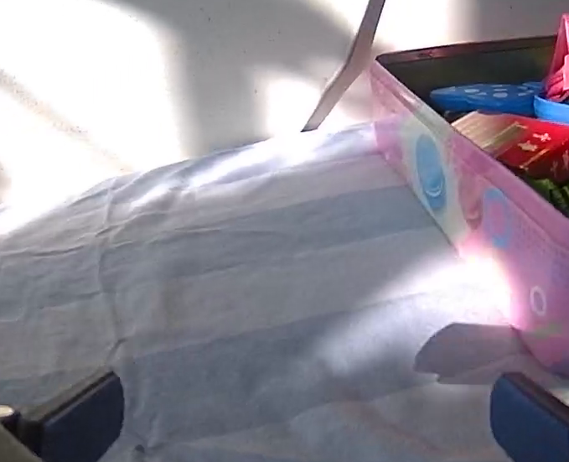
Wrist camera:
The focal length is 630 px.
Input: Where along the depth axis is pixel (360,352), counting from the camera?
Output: About 275 millimeters
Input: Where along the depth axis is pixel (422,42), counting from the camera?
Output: About 517 millimeters
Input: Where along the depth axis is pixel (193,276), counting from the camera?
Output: About 345 millimeters
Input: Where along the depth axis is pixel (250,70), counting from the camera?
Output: About 493 millimeters
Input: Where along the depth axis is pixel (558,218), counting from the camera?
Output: About 223 millimeters
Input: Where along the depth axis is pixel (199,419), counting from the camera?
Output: About 251 millimeters
